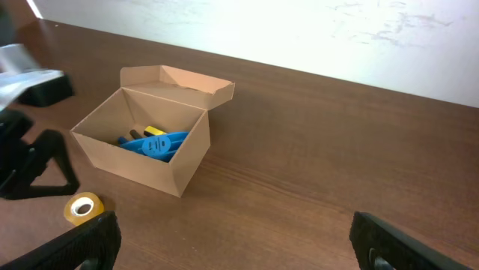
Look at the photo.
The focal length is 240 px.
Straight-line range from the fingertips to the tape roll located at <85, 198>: 0.417 m.
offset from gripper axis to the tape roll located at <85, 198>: 0.261 m to the left and 0.200 m down.
